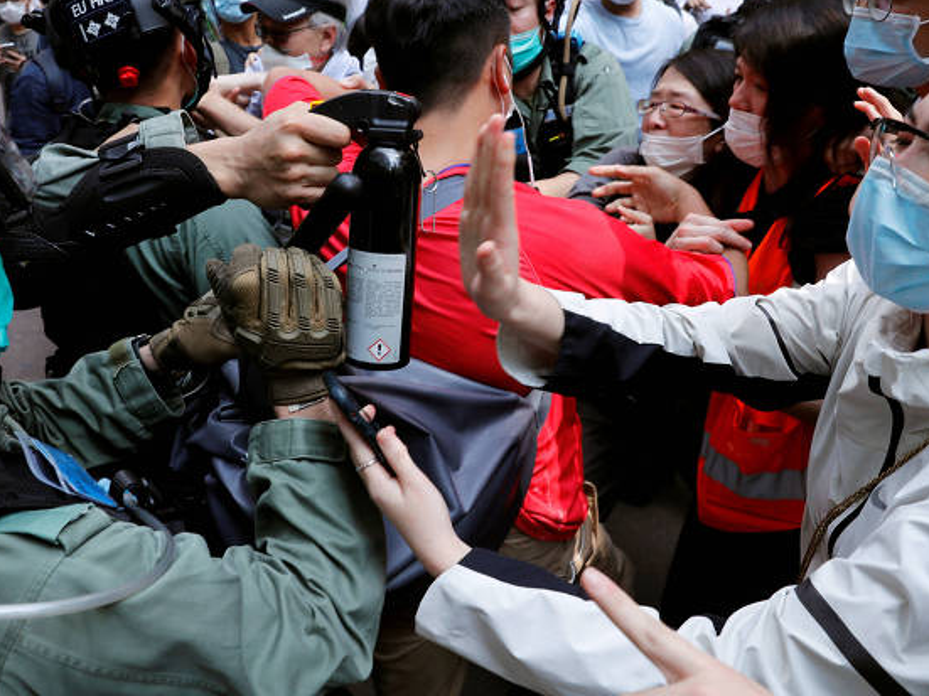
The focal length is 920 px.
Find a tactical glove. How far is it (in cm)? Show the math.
Position in the image: (282, 317)
Endpoints: (245, 245), (324, 395)
Apparent size = sqrt((324 - 245)^2 + (395 - 245)^2) = 170 px
Actual size: about 14.2 cm
Distance = focal length * actual size / apparent size = 920 * 14.2 / 170 = 76.8 cm
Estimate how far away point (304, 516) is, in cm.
75.4
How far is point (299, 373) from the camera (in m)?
0.790
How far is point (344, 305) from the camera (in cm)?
81.2
